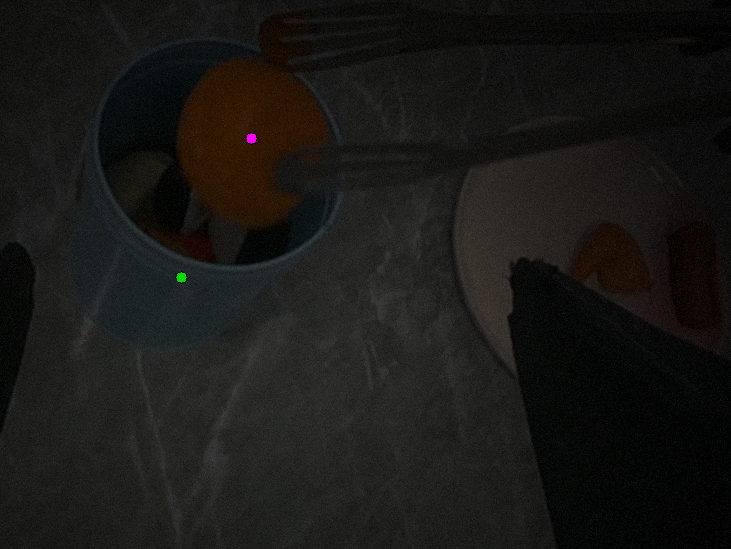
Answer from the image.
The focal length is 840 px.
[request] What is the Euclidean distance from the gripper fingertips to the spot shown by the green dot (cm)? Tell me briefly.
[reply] Looks like 19.3 cm.
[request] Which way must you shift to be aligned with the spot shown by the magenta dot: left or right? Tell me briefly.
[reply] Easy: left.
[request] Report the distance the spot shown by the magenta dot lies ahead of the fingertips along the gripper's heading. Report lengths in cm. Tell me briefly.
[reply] 12.0 cm along the approach axis.
